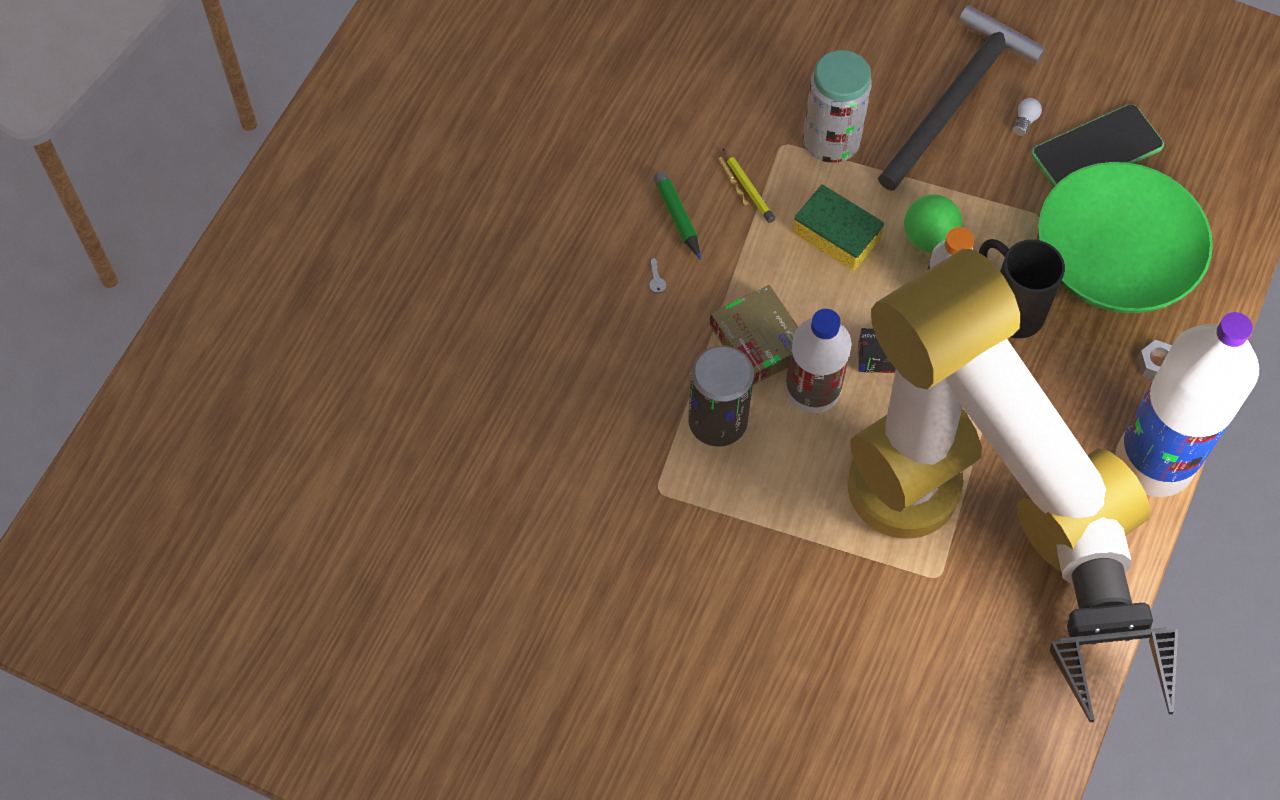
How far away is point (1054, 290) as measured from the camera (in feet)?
6.791

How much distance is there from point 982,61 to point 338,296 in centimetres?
82.1

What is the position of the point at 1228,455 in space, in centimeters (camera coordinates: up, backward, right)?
(-9.0, -308.0, 95.5)

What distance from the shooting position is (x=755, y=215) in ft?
7.295

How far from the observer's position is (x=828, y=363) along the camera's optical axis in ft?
6.593

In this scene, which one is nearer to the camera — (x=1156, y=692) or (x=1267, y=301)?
(x=1156, y=692)

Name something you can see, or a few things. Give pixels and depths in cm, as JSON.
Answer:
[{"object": "pencil", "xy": [749, 187], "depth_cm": 222.9}, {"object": "marker", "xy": [677, 211], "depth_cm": 220.6}]

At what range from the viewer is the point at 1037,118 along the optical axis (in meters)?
2.274

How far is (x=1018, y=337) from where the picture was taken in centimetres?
215.1

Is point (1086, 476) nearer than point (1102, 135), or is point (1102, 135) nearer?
point (1086, 476)

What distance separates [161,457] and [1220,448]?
5.836ft

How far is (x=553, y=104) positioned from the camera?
2.292 m

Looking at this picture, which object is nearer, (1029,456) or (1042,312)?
(1029,456)

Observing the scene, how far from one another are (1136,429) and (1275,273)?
1.370 m

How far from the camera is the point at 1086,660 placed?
6.518 ft

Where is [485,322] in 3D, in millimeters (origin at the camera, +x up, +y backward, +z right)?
(88, -2160, -176)

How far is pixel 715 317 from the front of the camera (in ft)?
6.985

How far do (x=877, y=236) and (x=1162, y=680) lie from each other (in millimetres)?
611
